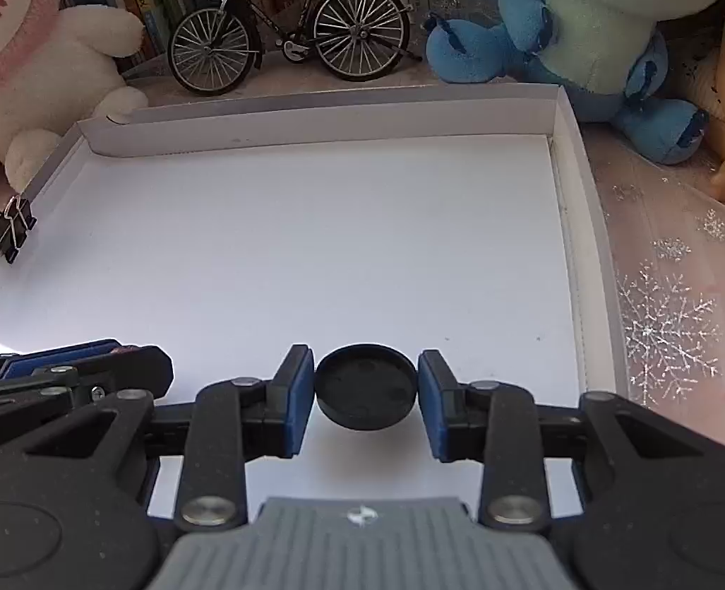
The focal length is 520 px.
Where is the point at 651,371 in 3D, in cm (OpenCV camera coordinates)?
(11.0, 3.2, 18.0)

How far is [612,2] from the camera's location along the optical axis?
196mm

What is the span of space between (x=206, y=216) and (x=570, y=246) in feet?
0.59

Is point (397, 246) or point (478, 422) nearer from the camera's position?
point (478, 422)

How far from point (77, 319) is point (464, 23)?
0.24 m

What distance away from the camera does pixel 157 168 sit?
29.8 centimetres

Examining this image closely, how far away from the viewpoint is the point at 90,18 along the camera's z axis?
28.6 centimetres

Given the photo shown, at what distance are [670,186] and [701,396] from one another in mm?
111

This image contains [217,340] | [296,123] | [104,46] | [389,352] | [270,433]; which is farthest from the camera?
[104,46]

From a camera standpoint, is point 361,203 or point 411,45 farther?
point 411,45

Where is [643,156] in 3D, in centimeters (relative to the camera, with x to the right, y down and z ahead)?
(14.7, -6.9, 24.0)

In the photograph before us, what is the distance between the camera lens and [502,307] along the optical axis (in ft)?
0.68

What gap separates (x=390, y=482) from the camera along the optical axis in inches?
6.86

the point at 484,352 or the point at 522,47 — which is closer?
the point at 484,352

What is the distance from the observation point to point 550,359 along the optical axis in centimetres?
18.9

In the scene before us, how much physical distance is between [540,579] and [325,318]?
0.574 ft

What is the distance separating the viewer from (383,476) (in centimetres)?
17.6

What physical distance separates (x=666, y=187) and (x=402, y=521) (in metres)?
0.23

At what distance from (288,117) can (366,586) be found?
10.26 inches

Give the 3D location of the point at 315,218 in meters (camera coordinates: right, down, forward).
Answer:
(-0.022, -0.036, 0.250)

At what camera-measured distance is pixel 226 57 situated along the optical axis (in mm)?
340

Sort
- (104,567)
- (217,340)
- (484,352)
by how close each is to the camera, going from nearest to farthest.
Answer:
(104,567) → (484,352) → (217,340)

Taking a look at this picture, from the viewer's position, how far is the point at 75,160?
30.0 cm
